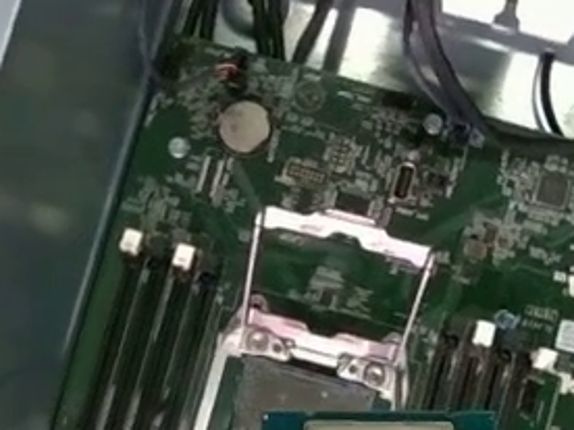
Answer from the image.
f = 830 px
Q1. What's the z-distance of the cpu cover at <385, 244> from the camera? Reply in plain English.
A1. From where the picture was taken, the cpu cover at <385, 244> is about 27.4cm away.

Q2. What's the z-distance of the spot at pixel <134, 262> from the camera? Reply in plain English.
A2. From where the picture was taken, the spot at pixel <134, 262> is about 31.9cm away.

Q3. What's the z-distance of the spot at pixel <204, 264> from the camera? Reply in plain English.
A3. From where the picture was taken, the spot at pixel <204, 264> is about 31.1cm away.

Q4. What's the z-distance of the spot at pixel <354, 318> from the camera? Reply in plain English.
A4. From where the picture was taken, the spot at pixel <354, 318> is about 31.9cm away.

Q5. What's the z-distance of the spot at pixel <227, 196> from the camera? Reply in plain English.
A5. From where the picture was taken, the spot at pixel <227, 196> is about 32.6cm away.

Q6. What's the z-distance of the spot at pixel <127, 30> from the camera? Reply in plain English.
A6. From where the picture was taken, the spot at pixel <127, 30> is about 28.6cm away.

